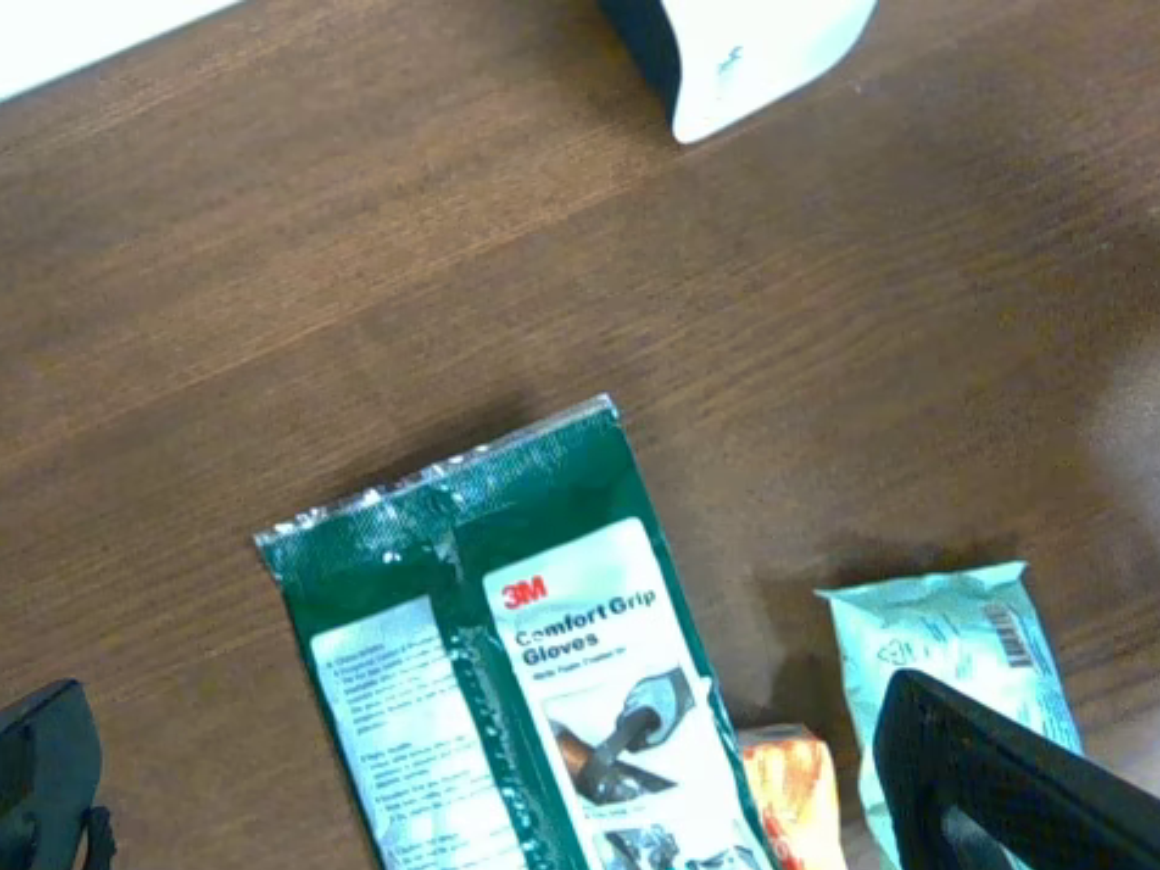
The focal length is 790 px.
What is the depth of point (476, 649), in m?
0.276
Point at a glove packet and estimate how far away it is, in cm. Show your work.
Pixel: (549, 647)
Endpoints: (345, 766), (696, 634)
Span in pixels = sqrt((696 - 345)**2 + (766 - 634)**2) = 375 px
Real span ~ 13.3 cm
Distance = focal length * real span / span in pixels = 790 * 13.3 / 375 = 28.0 cm
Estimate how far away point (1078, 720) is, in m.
0.296
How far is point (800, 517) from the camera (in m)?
0.307
